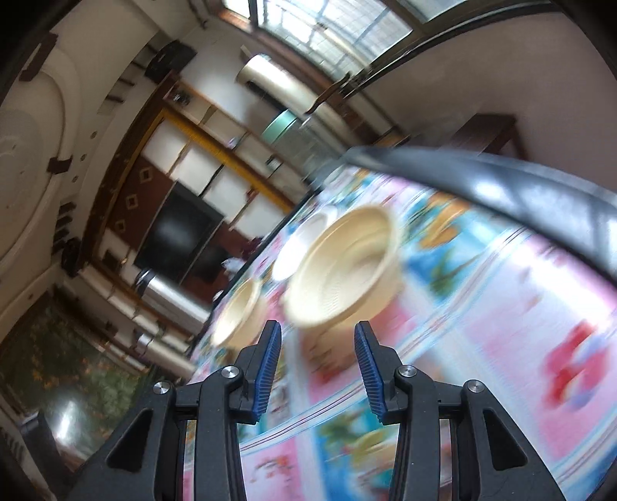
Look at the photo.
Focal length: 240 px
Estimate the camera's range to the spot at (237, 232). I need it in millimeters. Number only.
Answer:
2518
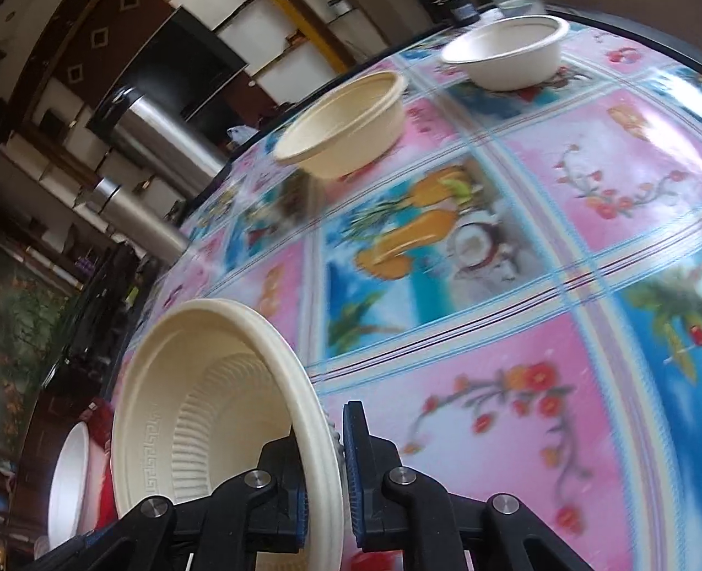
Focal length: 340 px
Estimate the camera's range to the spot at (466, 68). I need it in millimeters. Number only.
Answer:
231
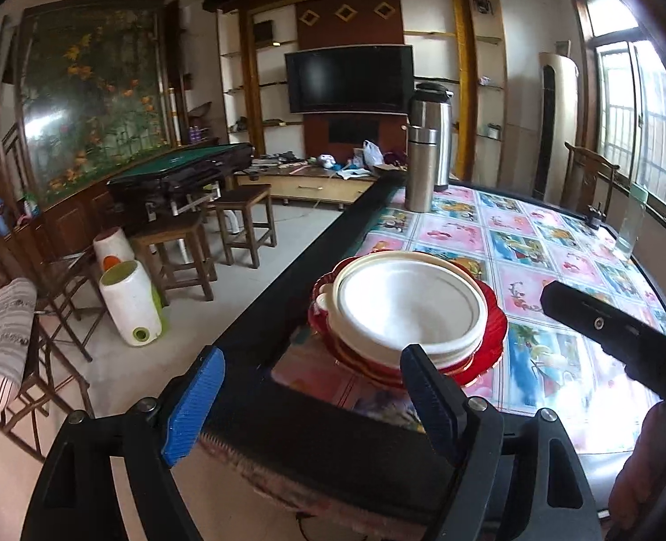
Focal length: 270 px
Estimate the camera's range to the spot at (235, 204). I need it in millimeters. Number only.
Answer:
1513
